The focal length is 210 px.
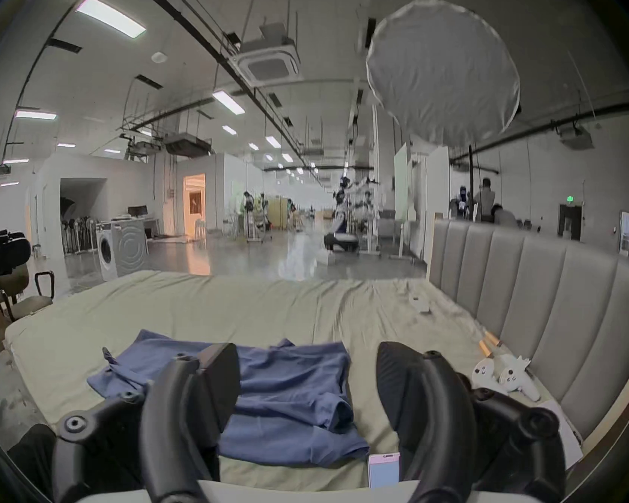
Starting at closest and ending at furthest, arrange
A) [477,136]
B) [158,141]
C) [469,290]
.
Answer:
[469,290], [477,136], [158,141]

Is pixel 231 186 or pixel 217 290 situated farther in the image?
pixel 231 186

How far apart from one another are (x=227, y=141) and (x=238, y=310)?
841.2 centimetres

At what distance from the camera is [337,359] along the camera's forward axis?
483 mm

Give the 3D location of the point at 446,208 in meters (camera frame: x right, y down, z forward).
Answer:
(1.675, -0.548, 2.339)

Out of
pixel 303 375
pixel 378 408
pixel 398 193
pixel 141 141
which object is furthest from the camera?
pixel 141 141

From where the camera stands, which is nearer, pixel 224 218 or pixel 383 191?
pixel 383 191

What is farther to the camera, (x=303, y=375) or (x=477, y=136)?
(x=477, y=136)

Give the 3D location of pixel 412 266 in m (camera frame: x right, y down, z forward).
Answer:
(1.611, 0.249, 3.255)

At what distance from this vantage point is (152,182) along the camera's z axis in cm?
613.4

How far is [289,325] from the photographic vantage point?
686 millimetres

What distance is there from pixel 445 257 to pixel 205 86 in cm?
757.5

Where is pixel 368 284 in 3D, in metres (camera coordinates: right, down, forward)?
(0.282, 0.173, 1.075)

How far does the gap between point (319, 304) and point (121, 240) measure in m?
2.74

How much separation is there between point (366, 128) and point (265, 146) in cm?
383.1

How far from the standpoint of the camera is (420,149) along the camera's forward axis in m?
5.65

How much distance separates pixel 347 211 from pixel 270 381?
4.09 metres

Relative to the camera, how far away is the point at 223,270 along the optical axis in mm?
3111

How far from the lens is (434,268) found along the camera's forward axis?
1.02 metres

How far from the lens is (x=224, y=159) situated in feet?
21.66

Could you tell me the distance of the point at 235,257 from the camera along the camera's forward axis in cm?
397.6

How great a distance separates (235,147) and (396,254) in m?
7.04

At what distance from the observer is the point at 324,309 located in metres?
0.81
